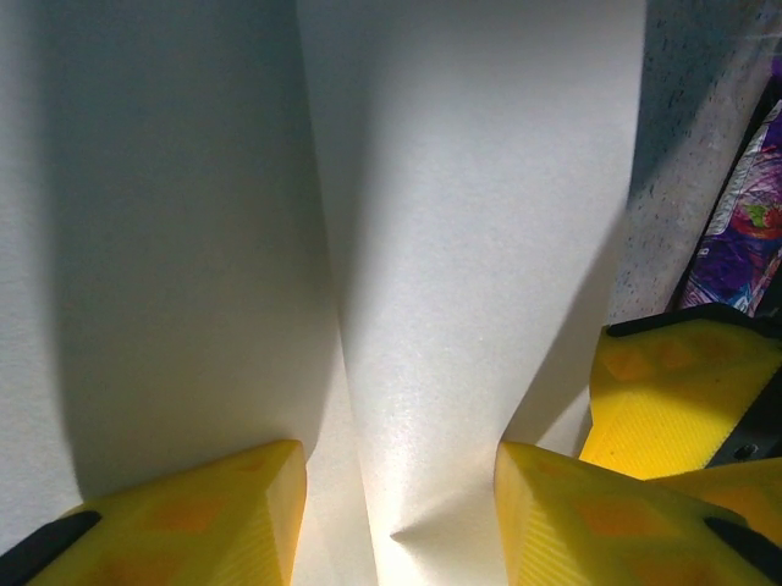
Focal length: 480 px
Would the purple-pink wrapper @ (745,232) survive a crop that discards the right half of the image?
no
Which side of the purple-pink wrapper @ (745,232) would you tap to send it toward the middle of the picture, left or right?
right
